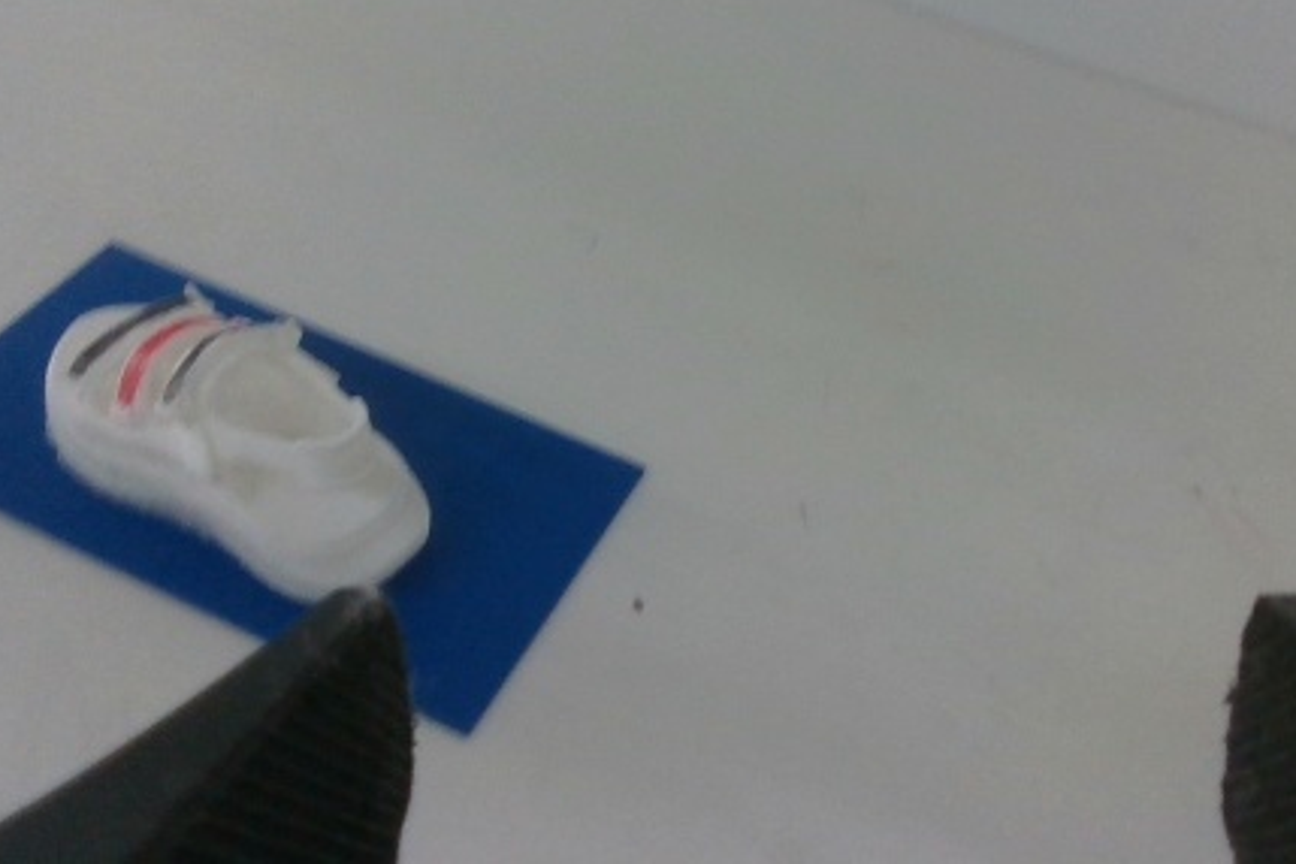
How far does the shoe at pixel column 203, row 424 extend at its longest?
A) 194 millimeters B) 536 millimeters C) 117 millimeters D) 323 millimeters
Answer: C
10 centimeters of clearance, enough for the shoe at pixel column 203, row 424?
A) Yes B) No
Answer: A
